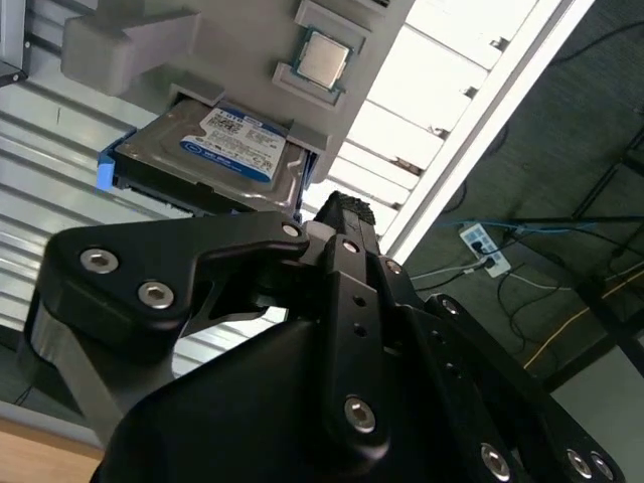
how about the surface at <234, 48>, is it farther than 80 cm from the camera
no

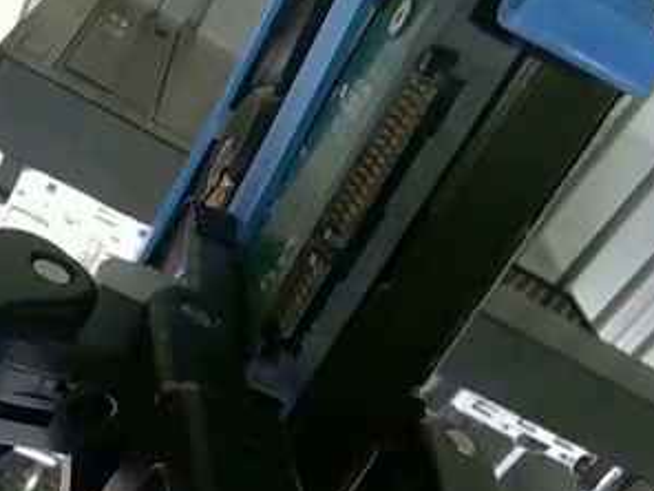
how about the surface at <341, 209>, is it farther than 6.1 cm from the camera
yes

